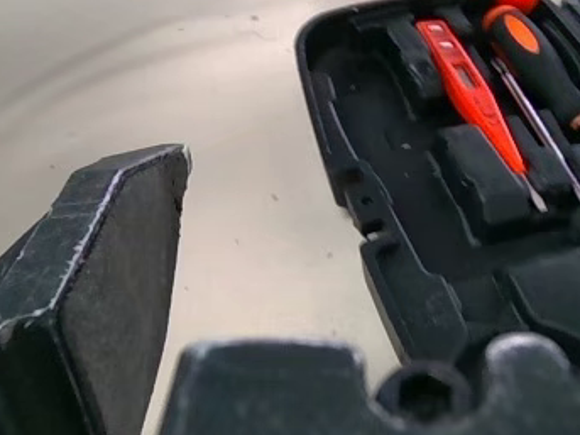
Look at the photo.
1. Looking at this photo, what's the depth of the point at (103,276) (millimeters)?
69 millimeters
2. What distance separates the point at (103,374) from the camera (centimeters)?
7 centimeters
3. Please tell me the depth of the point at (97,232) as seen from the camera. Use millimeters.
69 millimeters
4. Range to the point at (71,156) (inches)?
12 inches
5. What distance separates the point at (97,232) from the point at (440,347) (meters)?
0.18 meters
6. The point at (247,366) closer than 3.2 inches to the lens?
yes
